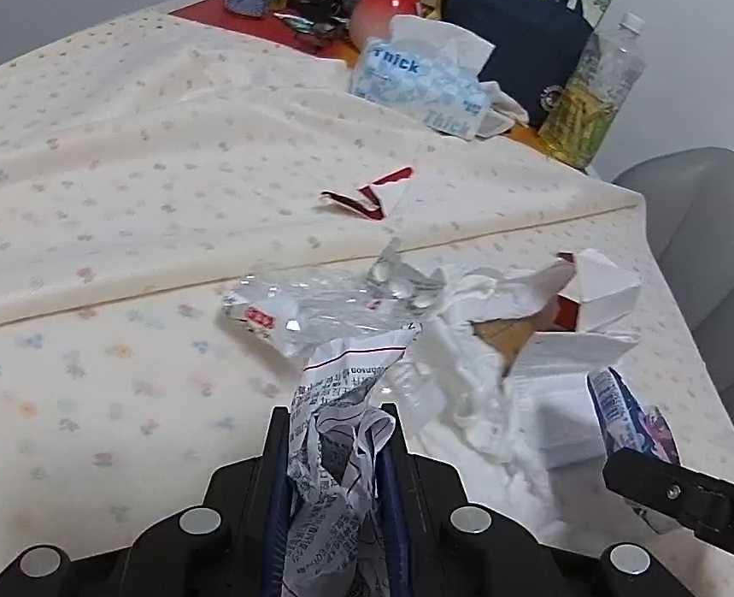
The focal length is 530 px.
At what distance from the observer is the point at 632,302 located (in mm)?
267

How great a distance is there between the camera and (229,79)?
43.1 centimetres

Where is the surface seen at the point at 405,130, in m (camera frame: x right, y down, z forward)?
(0.036, -0.153, 0.465)

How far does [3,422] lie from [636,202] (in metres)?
0.701

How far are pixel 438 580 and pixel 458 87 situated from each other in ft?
1.688

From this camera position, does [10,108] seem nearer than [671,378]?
Yes

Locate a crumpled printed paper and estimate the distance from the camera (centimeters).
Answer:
(339, 511), 9.5 centimeters

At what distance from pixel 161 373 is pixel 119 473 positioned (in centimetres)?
5.0

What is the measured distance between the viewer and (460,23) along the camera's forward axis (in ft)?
2.187

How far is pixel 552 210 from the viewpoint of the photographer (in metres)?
0.467

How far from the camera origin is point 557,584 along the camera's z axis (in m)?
0.066

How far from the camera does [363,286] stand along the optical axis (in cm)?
29.1

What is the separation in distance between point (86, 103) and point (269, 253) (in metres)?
0.199

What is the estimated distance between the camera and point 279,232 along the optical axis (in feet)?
0.921

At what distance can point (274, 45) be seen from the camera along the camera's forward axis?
564 millimetres

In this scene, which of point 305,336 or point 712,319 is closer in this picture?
point 305,336

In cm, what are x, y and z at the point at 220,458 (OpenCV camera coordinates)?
(-5.5, 6.1, 18.8)

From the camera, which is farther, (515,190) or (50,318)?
(515,190)
